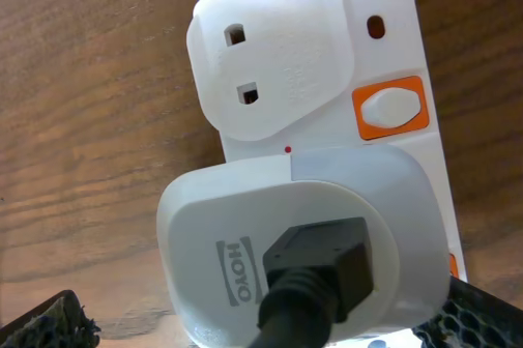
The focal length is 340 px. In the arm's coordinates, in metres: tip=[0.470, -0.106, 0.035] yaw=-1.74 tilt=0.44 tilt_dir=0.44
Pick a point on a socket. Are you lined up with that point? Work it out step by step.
Socket: at (394, 36)
Going straight down, the gripper lands at: (234, 308)
Offset right in the image ≈ 0.043 m
Offset up in the image ≈ 0.077 m
Image right, in the arm's axes = (cos(yaw), sin(yaw)) = (cos(-1.74), sin(-1.74)) = (-0.168, -0.986)
Image up, in the arm's axes = (-sin(yaw), cos(yaw)) = (0.986, -0.168)
Move = offset right × image right + offset up × image up = 0.043 × (-0.168, -0.986) + 0.077 × (0.986, -0.168) = (0.069, -0.055) m
Goal = tip + move = (0.470, -0.106) + (0.069, -0.055) = (0.539, -0.161) m
Length of the move = √(0.069² + (-0.055)²) = 0.088 m
Lined up (within 0.02 m)? 0.088 ≥ 0.02, so no
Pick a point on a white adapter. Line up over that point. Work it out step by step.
White adapter: at (218, 222)
Going straight down, the gripper lands at: (234, 308)
Offset right in the image ≈ 0.000 m
Offset up in the image ≈ 0.026 m
Image right, in the arm's axes = (cos(yaw), sin(yaw)) = (cos(-1.74), sin(-1.74)) = (-0.168, -0.986)
Image up, in the arm's axes = (-sin(yaw), cos(yaw)) = (0.986, -0.168)
Move = offset right × image right + offset up × image up = 0.000 × (-0.168, -0.986) + 0.026 × (0.986, -0.168) = (0.026, -0.004) m
Goal = tip + move = (0.470, -0.106) + (0.026, -0.004) = (0.496, -0.110) m
Length of the move = √(0.026² + (-0.004)²) = 0.026 m
Lined up already (within 0.02 m)? 0.026 ≥ 0.02, so no
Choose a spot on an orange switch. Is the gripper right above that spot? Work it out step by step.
Orange switch: at (388, 109)
Going straight down, the gripper lands at: (234, 308)
Offset right in the image ≈ 0.042 m
Offset up in the image ≈ 0.057 m
Image right, in the arm's axes = (cos(yaw), sin(yaw)) = (cos(-1.74), sin(-1.74)) = (-0.168, -0.986)
Image up, in the arm's axes = (-sin(yaw), cos(yaw)) = (0.986, -0.168)
Move = offset right × image right + offset up × image up = 0.042 × (-0.168, -0.986) + 0.057 × (0.986, -0.168) = (0.049, -0.051) m
Goal = tip + move = (0.470, -0.106) + (0.049, -0.051) = (0.519, -0.157) m
Length of the move = √(0.049² + (-0.051)²) = 0.071 m
Lined up (within 0.02 m)? 0.071 ≥ 0.02, so no
